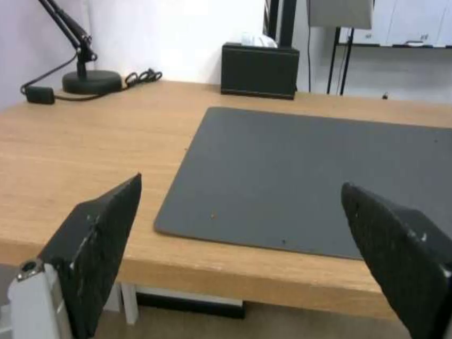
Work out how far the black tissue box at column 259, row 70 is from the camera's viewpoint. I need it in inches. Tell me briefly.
The distance between the lens and the black tissue box at column 259, row 70 is 26.4in.

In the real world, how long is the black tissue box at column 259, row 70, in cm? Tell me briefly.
Taking its longest dimension, the black tissue box at column 259, row 70 measures about 19.7cm.

